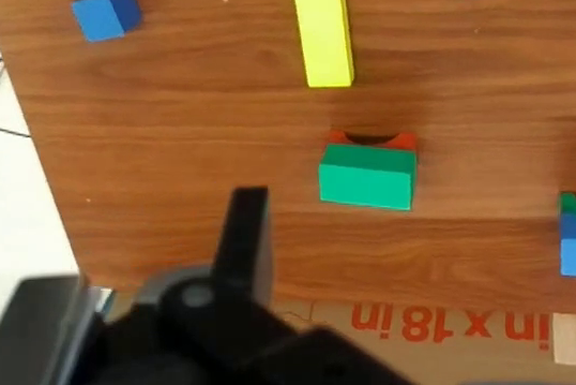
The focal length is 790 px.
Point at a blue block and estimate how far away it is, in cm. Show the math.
Position in the image: (108, 12)
Opposite edges: (78, 21), (136, 1)
Size in the image = √((136 − 78)² + (21 − 1)²) = 61 px
Actual size ≈ 4.0 cm
Distance from the camera = focal length × actual size ÷ size in the image = 790 × 4.0 ÷ 61 = 51.8 cm
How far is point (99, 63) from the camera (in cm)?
57.9
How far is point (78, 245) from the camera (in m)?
0.684
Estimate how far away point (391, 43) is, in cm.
51.8
